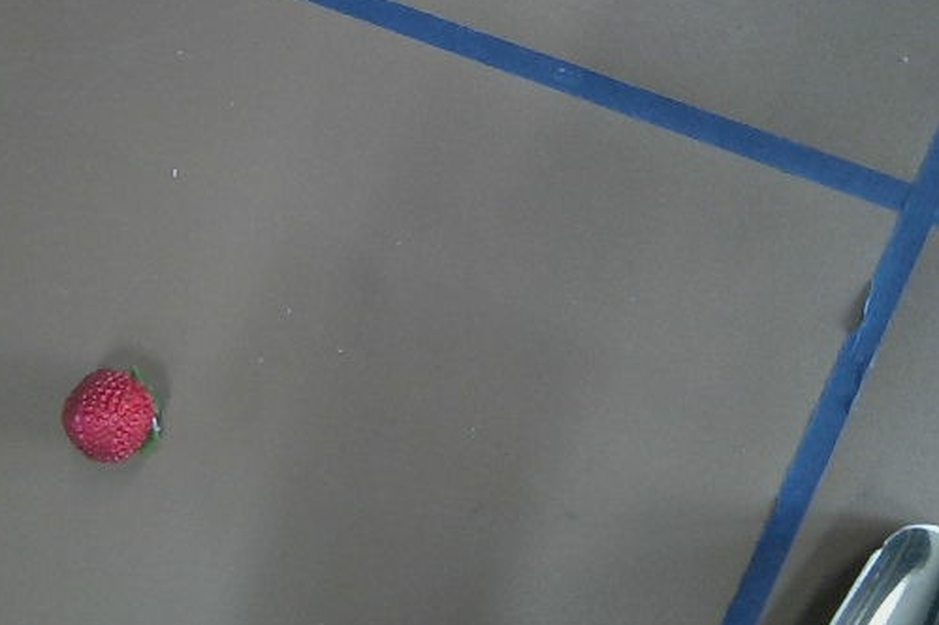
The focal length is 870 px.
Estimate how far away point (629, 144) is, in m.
0.292
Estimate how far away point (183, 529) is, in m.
0.317
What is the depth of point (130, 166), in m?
0.324
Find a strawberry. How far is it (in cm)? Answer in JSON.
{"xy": [111, 411], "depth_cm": 29.8}
